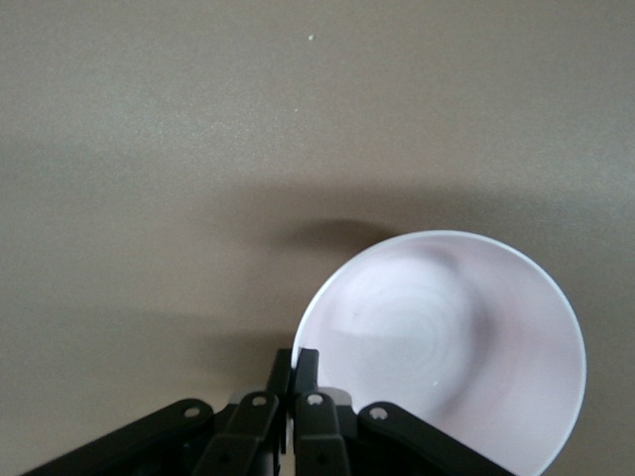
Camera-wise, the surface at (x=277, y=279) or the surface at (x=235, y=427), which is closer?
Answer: the surface at (x=235, y=427)
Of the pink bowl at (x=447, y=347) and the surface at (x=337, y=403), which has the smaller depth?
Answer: the surface at (x=337, y=403)
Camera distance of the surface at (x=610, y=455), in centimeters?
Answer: 19.9 centimetres
